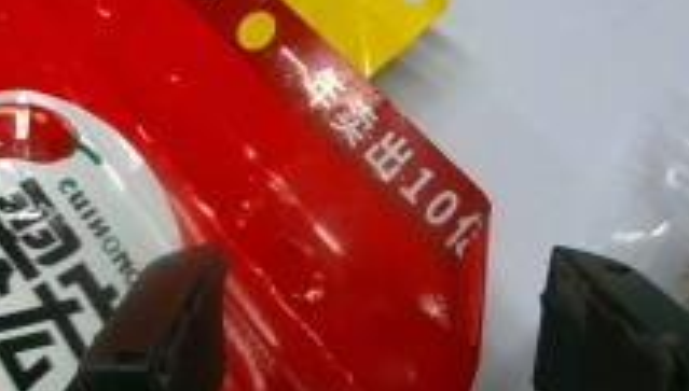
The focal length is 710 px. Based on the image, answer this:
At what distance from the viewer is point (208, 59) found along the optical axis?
139 mm

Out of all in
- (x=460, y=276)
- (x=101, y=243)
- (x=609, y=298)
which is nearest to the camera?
(x=609, y=298)

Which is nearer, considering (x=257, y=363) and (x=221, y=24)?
(x=257, y=363)

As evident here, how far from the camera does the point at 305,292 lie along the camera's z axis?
121mm

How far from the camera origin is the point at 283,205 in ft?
0.414

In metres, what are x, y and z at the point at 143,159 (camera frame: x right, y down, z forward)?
(-0.040, -0.007, 0.139)

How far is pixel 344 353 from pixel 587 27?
18.4 cm

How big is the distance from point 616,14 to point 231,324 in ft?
0.660

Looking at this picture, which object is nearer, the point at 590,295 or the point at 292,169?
the point at 590,295

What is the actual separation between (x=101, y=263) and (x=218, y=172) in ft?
0.094

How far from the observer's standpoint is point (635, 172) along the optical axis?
0.714ft

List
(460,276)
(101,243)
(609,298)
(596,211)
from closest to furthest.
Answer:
(609,298), (460,276), (101,243), (596,211)

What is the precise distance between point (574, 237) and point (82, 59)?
137mm

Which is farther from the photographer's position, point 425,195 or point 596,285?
point 425,195

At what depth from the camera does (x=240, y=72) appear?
0.446 ft

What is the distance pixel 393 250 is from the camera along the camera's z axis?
4.60 inches

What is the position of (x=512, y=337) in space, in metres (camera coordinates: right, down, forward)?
(0.043, 0.037, 0.180)

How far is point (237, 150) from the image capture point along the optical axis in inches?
5.21

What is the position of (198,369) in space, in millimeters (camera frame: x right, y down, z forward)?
(-17, 21, 80)

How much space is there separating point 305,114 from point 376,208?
0.075ft

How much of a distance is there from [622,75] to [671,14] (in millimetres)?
42

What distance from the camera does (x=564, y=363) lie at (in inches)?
3.63

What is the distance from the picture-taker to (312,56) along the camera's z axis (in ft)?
0.432
